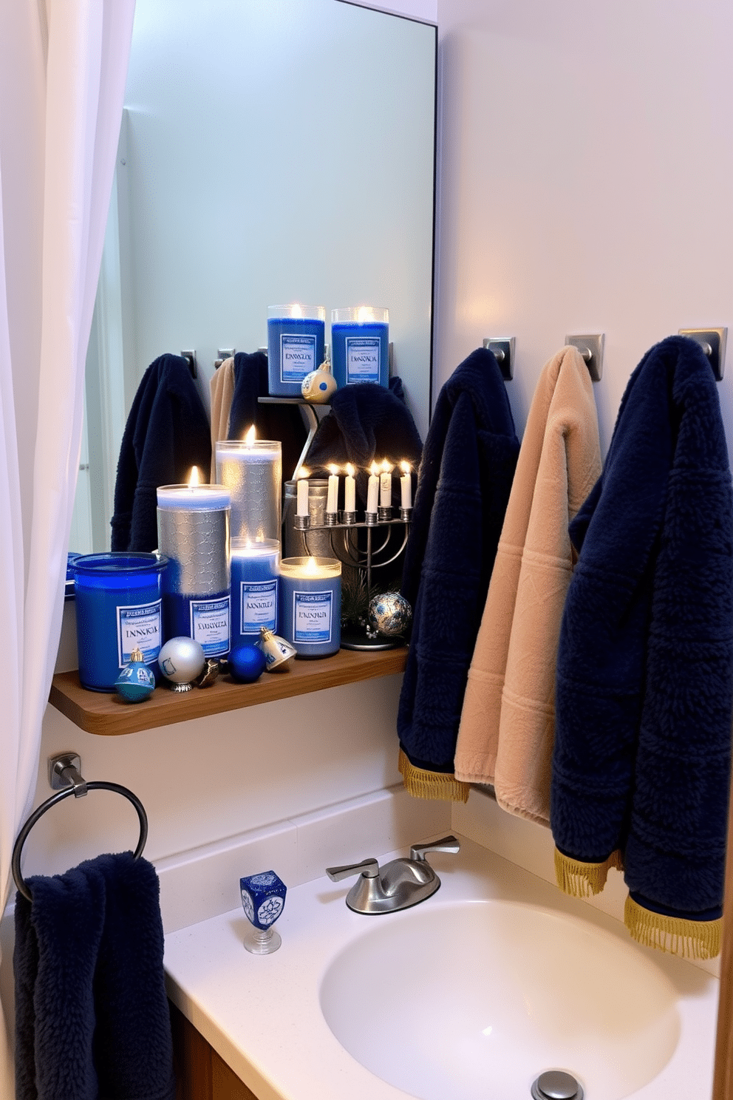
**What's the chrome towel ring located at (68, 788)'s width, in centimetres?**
The chrome towel ring located at (68, 788) measures 14.8 centimetres across.

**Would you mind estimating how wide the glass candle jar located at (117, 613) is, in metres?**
The breadth of the glass candle jar located at (117, 613) is about 0.094 metres.

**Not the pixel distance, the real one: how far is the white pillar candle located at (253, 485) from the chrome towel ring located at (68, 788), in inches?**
Taking depth into account, the white pillar candle located at (253, 485) and the chrome towel ring located at (68, 788) are 16.0 inches apart.

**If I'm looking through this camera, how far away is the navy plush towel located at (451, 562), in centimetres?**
The navy plush towel located at (451, 562) is at a depth of 165.4 centimetres.

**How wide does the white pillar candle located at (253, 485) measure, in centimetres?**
Side to side, the width of the white pillar candle located at (253, 485) is about 7.3 centimetres.

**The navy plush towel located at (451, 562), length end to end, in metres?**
Measured along its longest side, the navy plush towel located at (451, 562) is about 0.532 metres.

